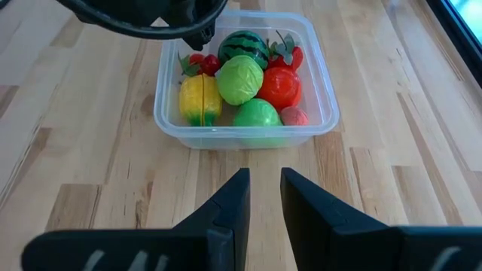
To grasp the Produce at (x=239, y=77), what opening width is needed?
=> Probably around 4.9 cm.
